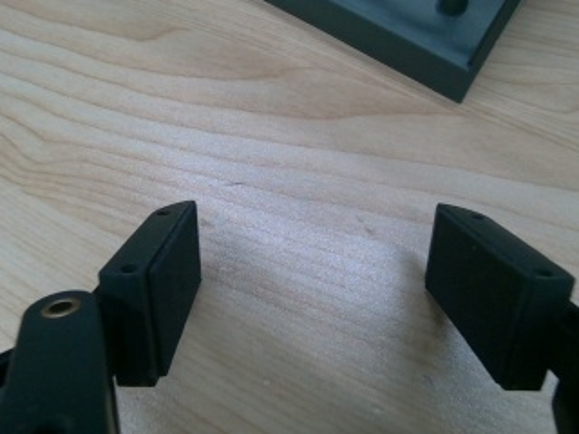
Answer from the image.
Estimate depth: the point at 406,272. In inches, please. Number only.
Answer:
4.3
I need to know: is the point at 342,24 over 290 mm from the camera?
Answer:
no
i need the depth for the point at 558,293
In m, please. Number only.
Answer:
0.065
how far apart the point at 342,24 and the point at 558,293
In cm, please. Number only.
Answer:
11.6
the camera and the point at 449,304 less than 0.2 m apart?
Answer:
yes
